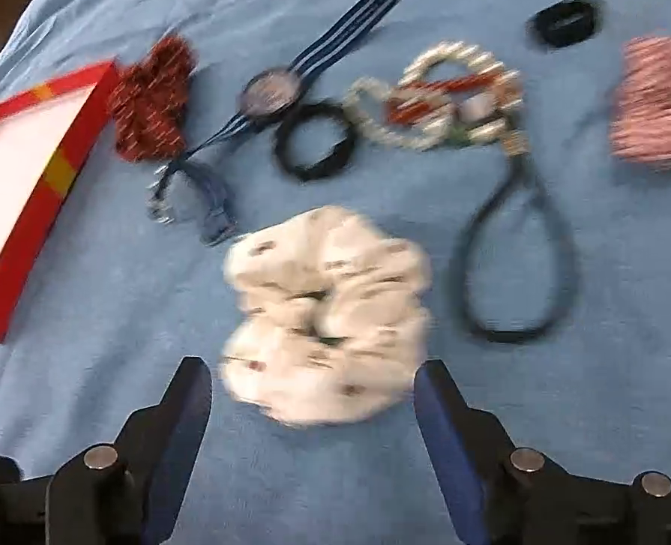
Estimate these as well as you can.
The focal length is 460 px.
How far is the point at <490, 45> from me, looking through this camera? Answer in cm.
It's about 23.7 cm away.

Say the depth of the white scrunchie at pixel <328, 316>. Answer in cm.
I'd estimate 17.2 cm.

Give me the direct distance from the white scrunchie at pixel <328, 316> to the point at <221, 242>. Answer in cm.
It comes to 9.3 cm.

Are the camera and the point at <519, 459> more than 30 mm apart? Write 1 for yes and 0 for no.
1

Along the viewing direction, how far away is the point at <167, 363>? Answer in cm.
I'd say 20.9 cm.

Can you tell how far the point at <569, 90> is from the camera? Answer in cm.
Estimated at 20.4 cm.

